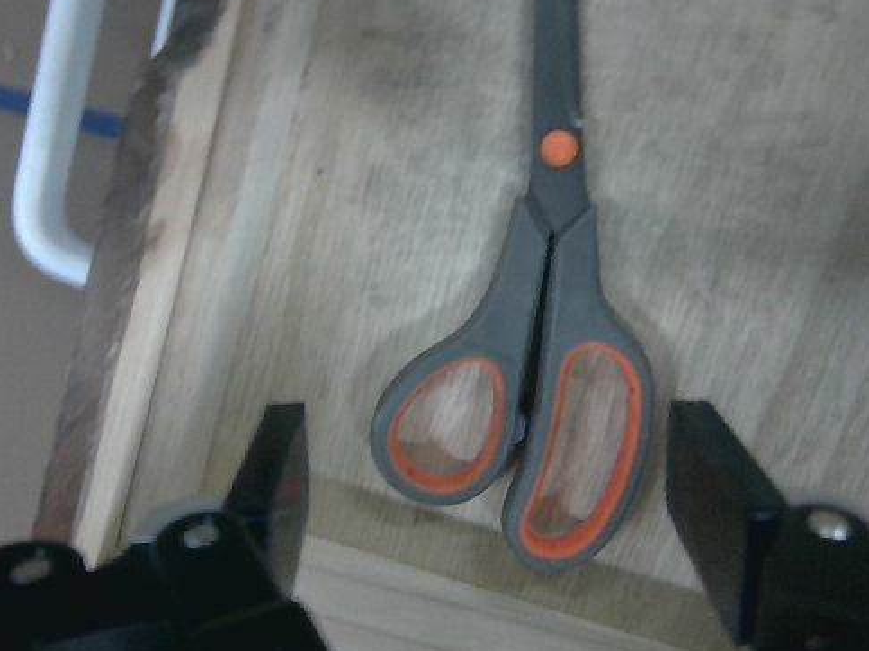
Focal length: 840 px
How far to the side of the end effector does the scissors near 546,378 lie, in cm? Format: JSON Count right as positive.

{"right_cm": 1.9}

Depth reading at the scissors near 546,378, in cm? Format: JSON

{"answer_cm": 23.3}

